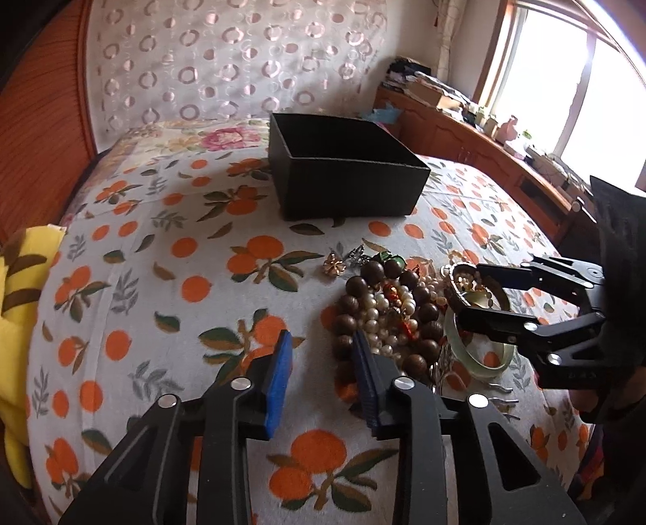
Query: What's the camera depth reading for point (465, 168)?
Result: Roughly 15.5 in from the viewpoint.
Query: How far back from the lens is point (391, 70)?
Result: Its depth is about 62.8 in.
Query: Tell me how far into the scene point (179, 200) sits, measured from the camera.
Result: I'd estimate 7.9 in.
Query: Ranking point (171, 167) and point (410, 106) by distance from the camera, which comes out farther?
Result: Point (410, 106) is farther.
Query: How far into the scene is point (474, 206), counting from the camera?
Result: Depth: 11.5 in.
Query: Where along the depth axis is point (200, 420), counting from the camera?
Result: It's roughly 2.5 in from the lens.
